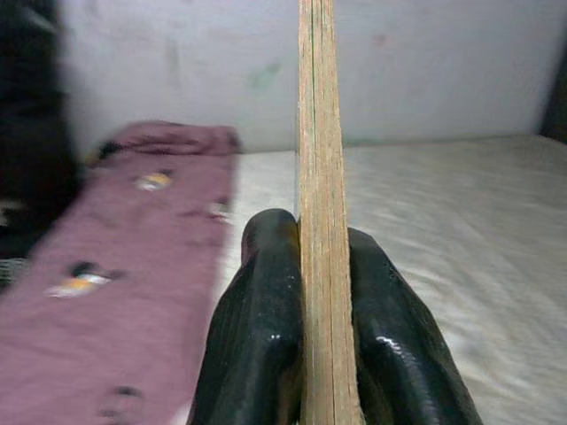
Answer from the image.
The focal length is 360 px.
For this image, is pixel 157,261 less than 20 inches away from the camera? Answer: Nope.
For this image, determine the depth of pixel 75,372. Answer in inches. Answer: Close to 20.8 inches.
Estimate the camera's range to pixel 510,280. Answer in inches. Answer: Depth: 28.0 inches.
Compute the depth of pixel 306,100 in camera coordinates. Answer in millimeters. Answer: Looks like 93 millimeters.
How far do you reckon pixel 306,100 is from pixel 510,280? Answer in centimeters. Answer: roughly 77.9 centimeters
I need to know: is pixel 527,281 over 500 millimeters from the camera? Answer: Yep.
